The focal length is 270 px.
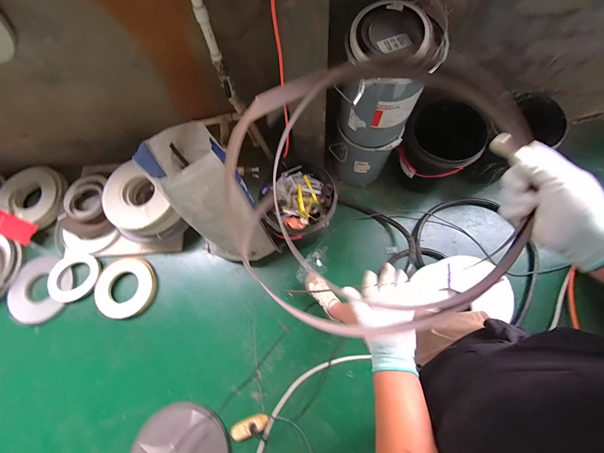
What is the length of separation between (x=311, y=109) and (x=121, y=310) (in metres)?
1.334

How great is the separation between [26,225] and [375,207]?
1.919 meters

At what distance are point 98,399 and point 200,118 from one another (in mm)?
1432

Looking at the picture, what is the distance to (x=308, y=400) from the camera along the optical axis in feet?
4.098

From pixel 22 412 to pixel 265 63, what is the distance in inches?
74.58

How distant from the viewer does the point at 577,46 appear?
107.1 centimetres

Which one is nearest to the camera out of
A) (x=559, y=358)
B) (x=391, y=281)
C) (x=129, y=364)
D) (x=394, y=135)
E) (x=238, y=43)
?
(x=559, y=358)

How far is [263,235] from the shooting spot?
1278 millimetres

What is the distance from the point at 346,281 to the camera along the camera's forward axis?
1.384m

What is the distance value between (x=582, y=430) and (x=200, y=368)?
1389 millimetres

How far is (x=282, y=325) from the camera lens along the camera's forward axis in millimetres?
1366

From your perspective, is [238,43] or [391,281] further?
[238,43]

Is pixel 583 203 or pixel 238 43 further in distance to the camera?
pixel 238 43

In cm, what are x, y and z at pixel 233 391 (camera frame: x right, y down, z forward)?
(-32.1, 77.3, 127.5)

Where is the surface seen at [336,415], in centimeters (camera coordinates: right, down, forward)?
(15.8, 85.5, 123.2)

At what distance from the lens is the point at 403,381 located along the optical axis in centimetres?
40.8

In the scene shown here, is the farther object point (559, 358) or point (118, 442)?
point (118, 442)

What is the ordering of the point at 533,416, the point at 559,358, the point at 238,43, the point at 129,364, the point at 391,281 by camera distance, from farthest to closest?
the point at 129,364
the point at 238,43
the point at 391,281
the point at 559,358
the point at 533,416

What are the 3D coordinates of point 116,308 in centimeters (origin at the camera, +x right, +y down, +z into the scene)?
(-93.7, 41.3, 137.4)

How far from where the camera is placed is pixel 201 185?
97.3 centimetres

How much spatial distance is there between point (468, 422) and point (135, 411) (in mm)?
1487

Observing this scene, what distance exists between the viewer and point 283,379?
1290 mm

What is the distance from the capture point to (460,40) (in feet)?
3.538
